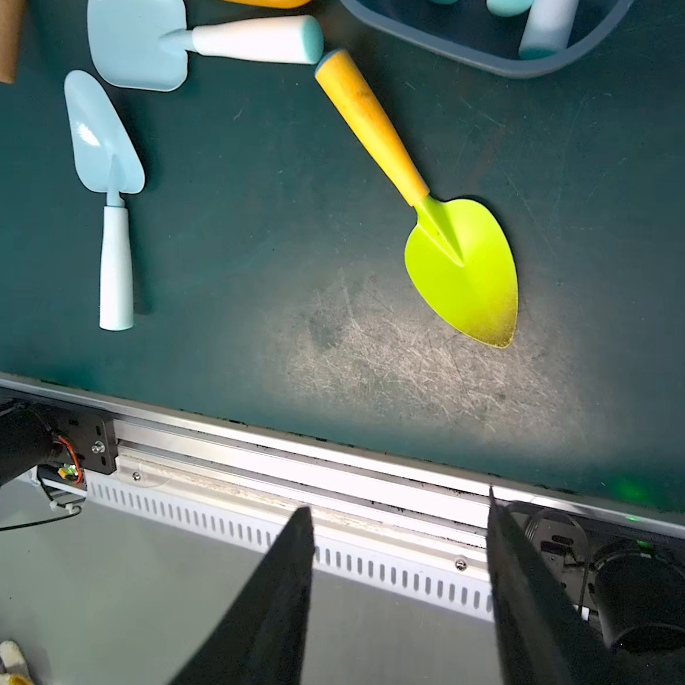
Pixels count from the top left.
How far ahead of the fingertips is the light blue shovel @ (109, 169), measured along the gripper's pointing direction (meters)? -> Around 0.293 meters forward.
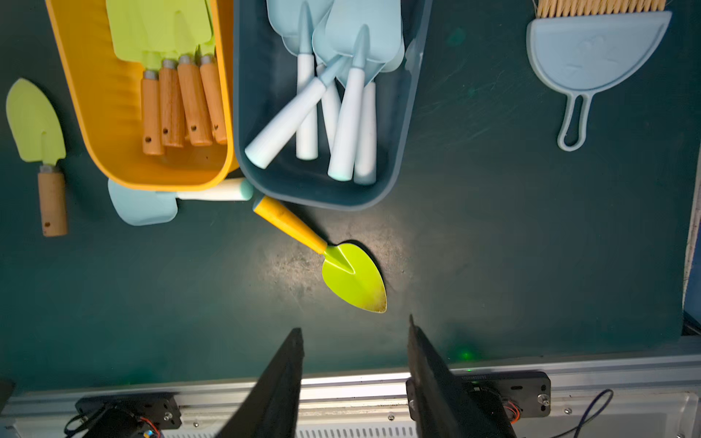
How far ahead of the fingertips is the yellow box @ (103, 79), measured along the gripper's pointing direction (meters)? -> Around 0.228 meters forward.
